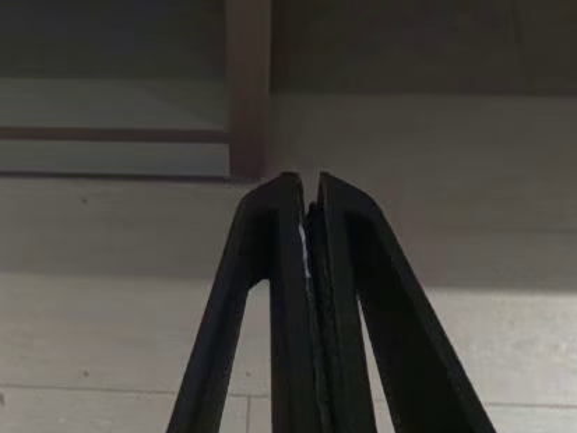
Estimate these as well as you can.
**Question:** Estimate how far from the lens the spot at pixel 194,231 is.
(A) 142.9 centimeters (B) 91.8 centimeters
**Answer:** B

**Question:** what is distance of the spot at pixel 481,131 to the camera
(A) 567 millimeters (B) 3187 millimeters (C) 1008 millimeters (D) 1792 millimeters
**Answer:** C

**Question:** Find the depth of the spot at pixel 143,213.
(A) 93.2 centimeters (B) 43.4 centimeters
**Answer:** A

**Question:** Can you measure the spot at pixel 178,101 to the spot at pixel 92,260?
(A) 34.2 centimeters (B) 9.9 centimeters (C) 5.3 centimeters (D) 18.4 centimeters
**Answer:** D

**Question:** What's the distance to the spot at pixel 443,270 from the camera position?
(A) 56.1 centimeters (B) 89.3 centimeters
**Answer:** B

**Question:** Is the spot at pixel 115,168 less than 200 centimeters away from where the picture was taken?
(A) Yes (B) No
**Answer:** A

